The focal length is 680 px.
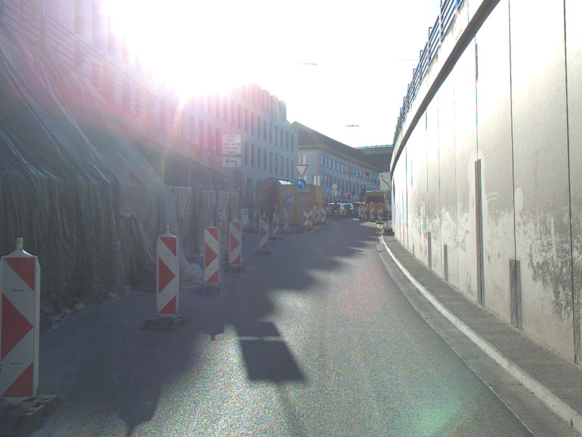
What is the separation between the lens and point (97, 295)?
11970 millimetres

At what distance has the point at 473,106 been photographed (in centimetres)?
1094

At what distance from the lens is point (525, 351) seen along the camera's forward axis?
7.13 m

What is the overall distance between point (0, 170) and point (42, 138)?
248 centimetres

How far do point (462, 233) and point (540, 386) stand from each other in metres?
6.49

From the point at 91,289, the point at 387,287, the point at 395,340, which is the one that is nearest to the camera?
the point at 395,340

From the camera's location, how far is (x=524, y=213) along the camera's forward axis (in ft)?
27.0

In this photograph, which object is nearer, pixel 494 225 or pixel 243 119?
pixel 494 225

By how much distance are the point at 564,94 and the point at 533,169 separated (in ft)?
4.22

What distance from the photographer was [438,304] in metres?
11.2

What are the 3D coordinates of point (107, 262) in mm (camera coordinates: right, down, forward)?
(-3157, 712, 11870)

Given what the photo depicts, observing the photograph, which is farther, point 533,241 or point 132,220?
point 132,220

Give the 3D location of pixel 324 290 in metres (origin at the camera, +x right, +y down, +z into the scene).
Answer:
(0.67, 1.35, 13.34)

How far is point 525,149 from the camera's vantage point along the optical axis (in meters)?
8.14

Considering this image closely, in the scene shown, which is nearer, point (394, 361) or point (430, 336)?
point (394, 361)

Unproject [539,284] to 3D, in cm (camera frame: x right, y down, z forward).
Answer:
(285, 72, 769)

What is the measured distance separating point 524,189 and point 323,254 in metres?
14.0

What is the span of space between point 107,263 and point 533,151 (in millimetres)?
7375

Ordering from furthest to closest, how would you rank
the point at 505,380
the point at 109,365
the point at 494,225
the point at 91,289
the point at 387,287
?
the point at 387,287
the point at 91,289
the point at 494,225
the point at 109,365
the point at 505,380

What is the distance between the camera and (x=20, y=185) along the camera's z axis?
871 cm

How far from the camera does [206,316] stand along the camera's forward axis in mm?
10030

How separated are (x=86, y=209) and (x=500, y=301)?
656 cm

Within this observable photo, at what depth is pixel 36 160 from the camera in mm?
10064
